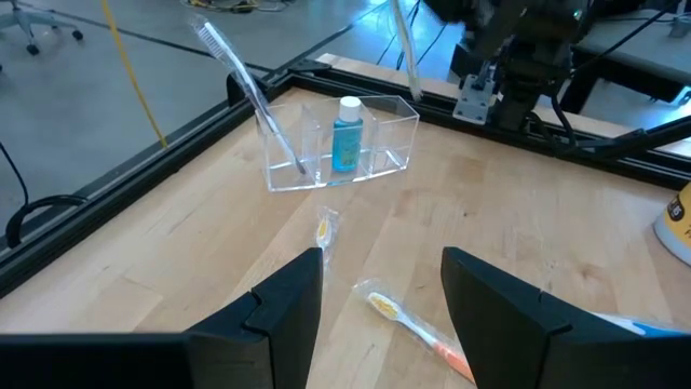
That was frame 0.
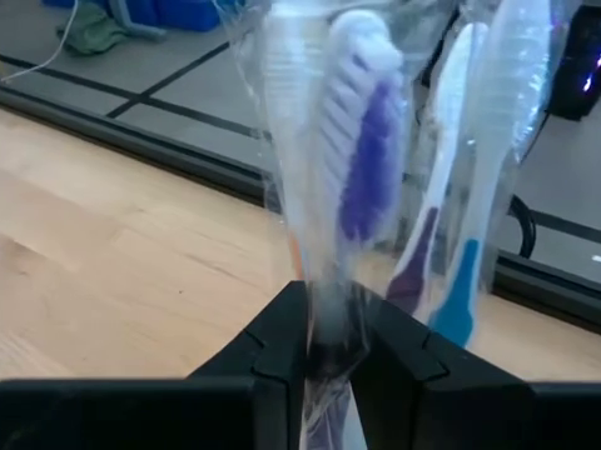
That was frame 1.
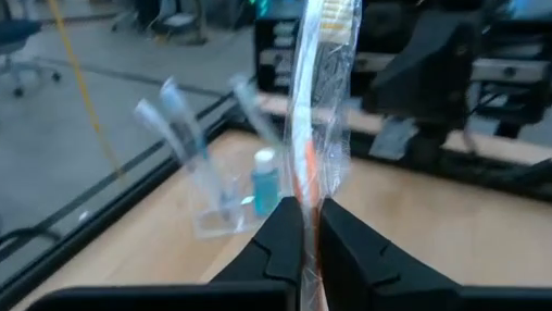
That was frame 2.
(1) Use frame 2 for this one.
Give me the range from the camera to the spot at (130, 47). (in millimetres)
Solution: approx. 4214 millimetres
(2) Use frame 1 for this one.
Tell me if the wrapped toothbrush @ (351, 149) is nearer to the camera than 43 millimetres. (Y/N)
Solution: N
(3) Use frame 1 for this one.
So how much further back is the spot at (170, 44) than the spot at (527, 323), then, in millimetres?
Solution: approx. 2378 millimetres
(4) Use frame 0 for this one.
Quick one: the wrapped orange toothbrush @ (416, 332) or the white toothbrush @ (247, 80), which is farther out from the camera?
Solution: the white toothbrush
